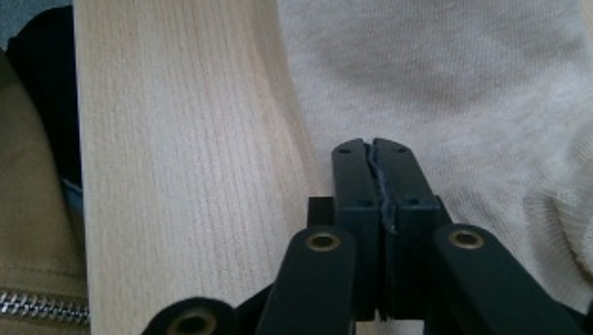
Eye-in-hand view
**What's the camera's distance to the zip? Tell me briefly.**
About 0.140 m from the camera.

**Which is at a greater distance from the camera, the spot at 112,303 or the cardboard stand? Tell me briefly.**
I can't see the cardboard stand here.

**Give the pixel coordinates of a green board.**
I can't tell, because I don't see any green board.

